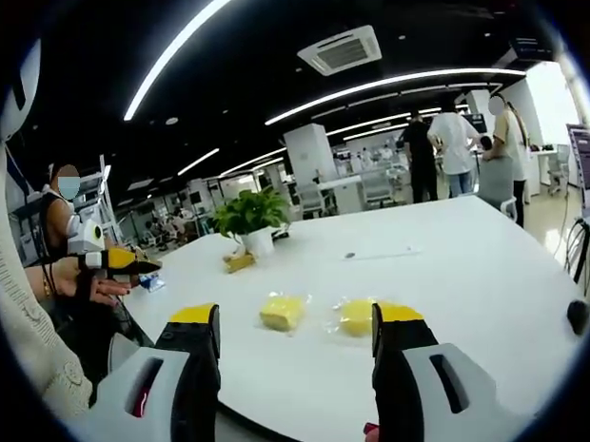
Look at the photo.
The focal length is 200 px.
Which is farther from the spot the photo was taken from, the spot at pixel (223, 208) or the spot at pixel (274, 159)? Tell me briefly.
Answer: The spot at pixel (274, 159), I'd say.
Which is farther from the spot the photo was taken from, the spot at pixel (420, 88) or the spot at pixel (336, 162)? Tell me briefly.
Answer: The spot at pixel (336, 162), I'd say.
Which is farther from the spot the photo was taken from, the spot at pixel (421, 201) or the spot at pixel (189, 193)? Tell me briefly.
Answer: The spot at pixel (189, 193), I'd say.
What's the depth of the spot at pixel (215, 149) in this frame? Tell me briefly.
Answer: Somewhere near 16.6 ft.
